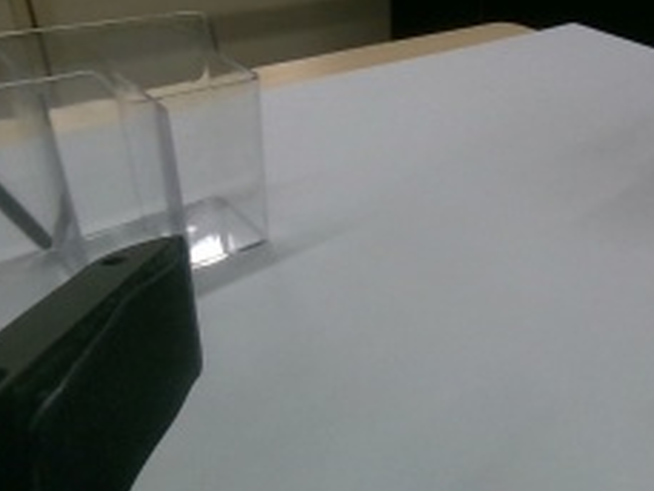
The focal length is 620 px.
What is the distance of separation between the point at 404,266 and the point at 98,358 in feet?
0.786

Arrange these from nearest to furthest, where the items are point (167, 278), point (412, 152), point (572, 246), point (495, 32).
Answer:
1. point (167, 278)
2. point (572, 246)
3. point (412, 152)
4. point (495, 32)

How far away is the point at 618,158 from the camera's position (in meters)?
0.389

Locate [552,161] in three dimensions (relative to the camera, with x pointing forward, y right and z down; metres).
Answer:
(0.388, 0.148, -0.055)

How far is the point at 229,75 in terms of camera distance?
0.286 meters

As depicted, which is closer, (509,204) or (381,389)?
(381,389)

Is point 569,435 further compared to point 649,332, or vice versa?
point 649,332

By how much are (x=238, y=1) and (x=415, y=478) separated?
5.352ft

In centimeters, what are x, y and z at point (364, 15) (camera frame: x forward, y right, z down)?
(190.5, 11.7, -71.6)

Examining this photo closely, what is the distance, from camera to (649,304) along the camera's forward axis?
0.270m

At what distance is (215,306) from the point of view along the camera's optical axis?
0.281 metres

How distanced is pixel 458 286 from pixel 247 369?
0.102 meters

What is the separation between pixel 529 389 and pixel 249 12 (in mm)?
1623

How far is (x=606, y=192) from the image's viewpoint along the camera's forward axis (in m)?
0.355

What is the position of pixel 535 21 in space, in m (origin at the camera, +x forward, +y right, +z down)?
(1.371, 0.485, -0.525)

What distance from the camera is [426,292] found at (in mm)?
284

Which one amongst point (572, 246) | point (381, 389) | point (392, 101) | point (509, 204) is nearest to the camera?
point (381, 389)

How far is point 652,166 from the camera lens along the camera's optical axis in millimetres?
381

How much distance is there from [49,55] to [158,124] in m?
0.061

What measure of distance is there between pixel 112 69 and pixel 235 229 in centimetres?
8.8

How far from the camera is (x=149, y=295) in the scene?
3.09 inches

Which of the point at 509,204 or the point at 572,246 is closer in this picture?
the point at 572,246

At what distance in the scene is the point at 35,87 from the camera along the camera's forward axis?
22.3 cm
